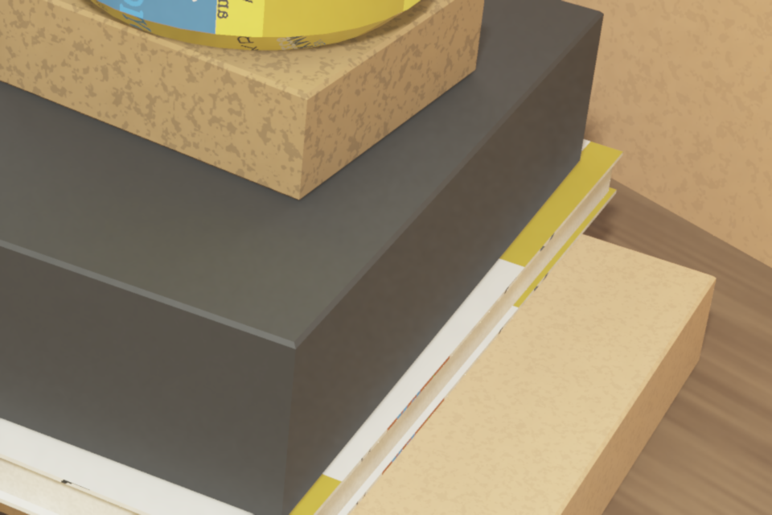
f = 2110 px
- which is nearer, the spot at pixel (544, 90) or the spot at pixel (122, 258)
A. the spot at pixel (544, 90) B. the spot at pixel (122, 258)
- B.
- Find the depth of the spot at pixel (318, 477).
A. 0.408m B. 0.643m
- A.
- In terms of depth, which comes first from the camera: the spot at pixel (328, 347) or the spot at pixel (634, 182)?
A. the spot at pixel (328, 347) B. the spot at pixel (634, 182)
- A.
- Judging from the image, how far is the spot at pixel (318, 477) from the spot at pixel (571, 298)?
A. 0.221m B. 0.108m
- B.
